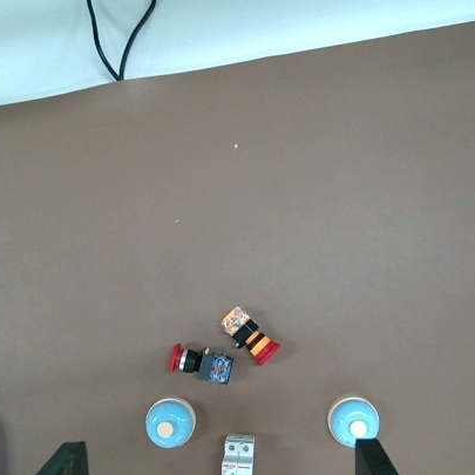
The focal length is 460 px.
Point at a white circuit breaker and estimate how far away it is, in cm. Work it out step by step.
Pixel: (239, 445)
Edges: (221, 469), (252, 470)
Apparent size = sqrt((252 - 221)^2 + (470 - 469)^2) = 31 px
Real size: about 3.6 cm
Depth = focal length * real size / apparent size = 460 * 3.6 / 31 = 53.4 cm
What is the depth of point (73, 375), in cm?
60.9
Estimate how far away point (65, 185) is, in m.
0.621
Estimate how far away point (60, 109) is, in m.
0.627
